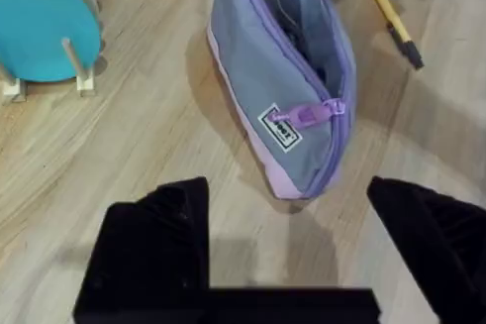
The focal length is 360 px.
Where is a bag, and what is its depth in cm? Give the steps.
Position in the image: (276, 35)
Edge pixels: (234, 102), (352, 52)
Size in the image = √((352 - 234)² + (102 - 52)²) = 128 px
Real size ≈ 10.6 cm
Depth = focal length × real size / size in the image = 360 × 10.6 / 128 = 29.8 cm
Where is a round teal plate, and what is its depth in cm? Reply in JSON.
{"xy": [17, 14], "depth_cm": 29.0}
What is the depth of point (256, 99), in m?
0.311
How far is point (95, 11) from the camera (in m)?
0.311
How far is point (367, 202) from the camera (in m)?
0.350
